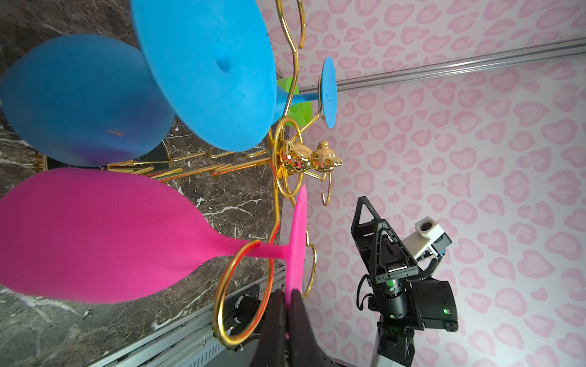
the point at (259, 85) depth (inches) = 4
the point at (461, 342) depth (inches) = 25
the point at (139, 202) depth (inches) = 5
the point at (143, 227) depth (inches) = 4
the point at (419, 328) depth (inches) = 14
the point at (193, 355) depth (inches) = 18
